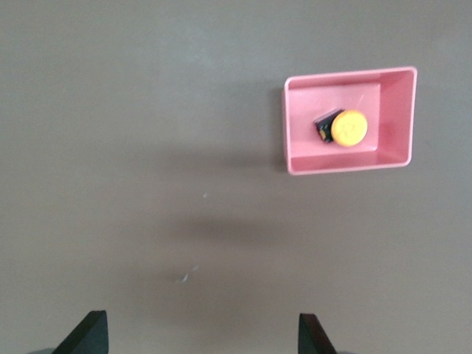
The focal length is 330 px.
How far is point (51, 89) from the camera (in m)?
0.419
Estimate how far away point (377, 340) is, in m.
0.529
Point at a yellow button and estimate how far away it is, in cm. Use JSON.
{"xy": [349, 125], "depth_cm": 35.7}
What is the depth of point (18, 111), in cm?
42.7
